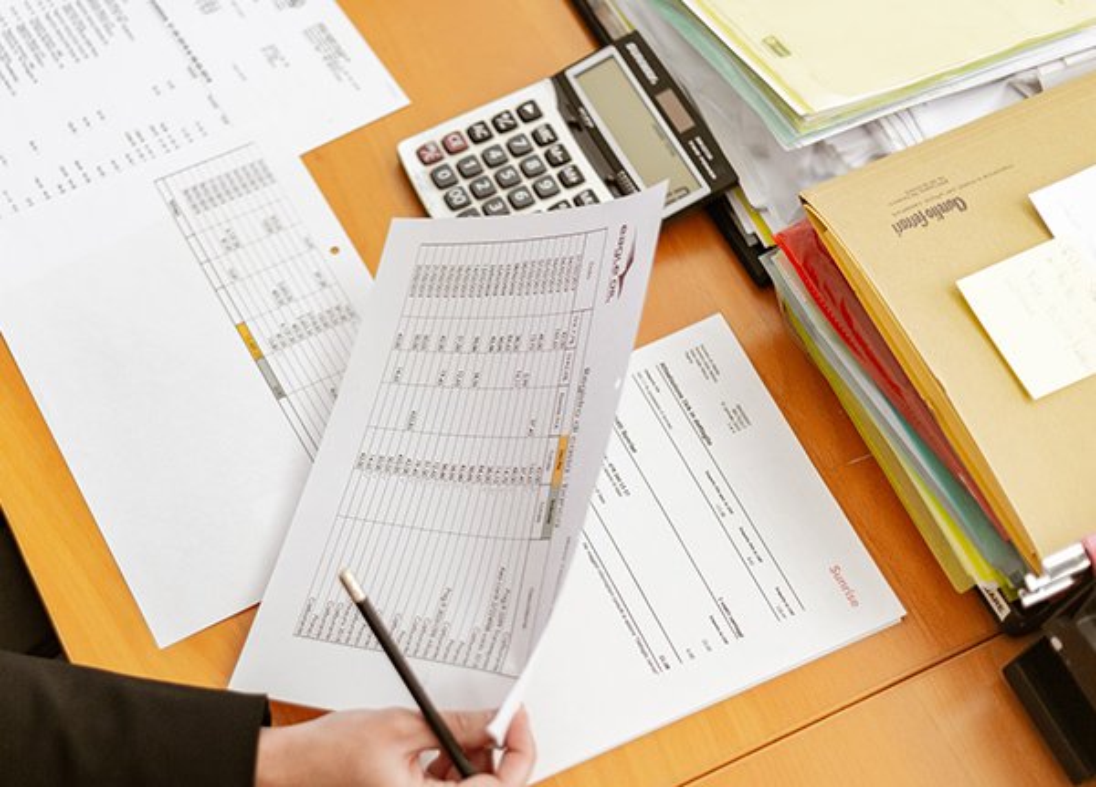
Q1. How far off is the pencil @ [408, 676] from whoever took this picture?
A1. 29.4 inches

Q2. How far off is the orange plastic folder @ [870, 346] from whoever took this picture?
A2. 32.9 inches

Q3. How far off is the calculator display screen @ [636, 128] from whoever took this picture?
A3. 36.7 inches

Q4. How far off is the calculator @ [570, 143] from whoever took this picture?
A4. 36.6 inches

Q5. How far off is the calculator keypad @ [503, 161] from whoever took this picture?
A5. 36.4 inches

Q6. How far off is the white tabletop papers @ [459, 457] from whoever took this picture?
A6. 32.3 inches

